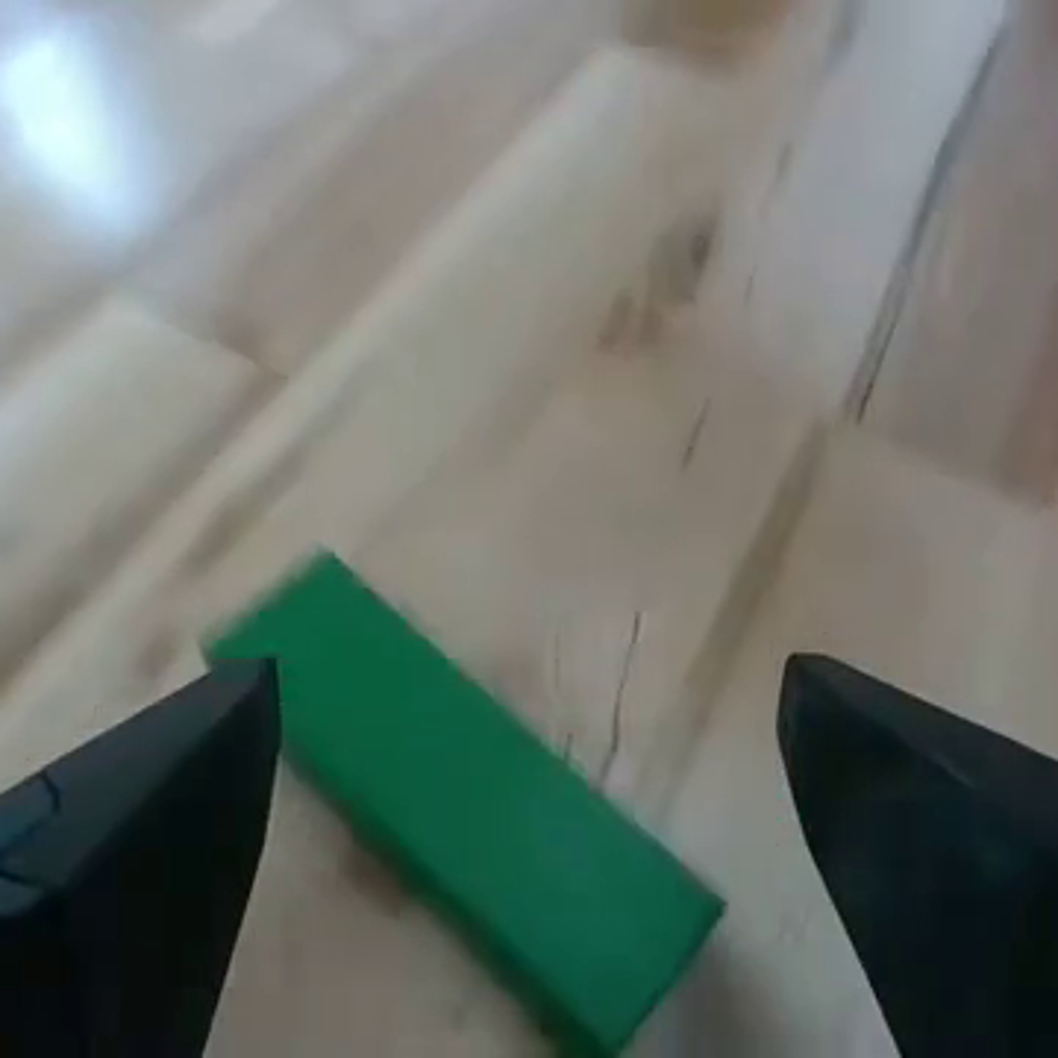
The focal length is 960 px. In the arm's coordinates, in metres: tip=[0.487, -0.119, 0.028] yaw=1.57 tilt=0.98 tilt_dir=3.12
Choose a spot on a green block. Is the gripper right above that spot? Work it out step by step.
Green block: pixel (462, 800)
Where the gripper would land: (525, 770)
Gap right in the picture ≈ -0.008 m
Gap up in the picture ≈ -0.004 m
Picture right, in the arm's axes = (cos(yaw), sin(yaw)) = (cos(1.57), sin(1.57)) = (0.001, 1.000)
Picture up, in the arm's axes = (-sin(yaw), cos(yaw)) = (-1.000, 0.001)
Move = gap right × picture right + gap up × picture up = -0.008 × (0.001, 1.000) + (-0.004) × (-1.000, 0.001) = (0.004, -0.008) m
Target = tip + move = (0.487, -0.119) + (0.004, -0.008) = (0.491, -0.127) m
Distance to move = √(0.004² + (-0.008)²) = 0.009 m
Lined up (within 0.02 m)? 0.009 < 0.02, so yes
